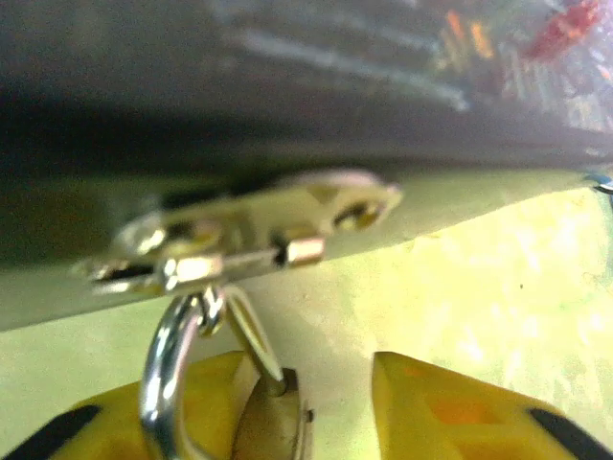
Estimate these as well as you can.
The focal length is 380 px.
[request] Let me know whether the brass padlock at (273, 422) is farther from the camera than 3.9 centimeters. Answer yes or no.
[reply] Yes
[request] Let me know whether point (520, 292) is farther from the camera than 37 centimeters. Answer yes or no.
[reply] No
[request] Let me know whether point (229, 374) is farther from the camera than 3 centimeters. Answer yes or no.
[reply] Yes
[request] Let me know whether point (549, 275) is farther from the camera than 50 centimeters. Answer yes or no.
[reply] No
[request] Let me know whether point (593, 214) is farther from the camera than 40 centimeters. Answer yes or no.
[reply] No
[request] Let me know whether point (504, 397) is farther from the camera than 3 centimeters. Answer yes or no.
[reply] Yes
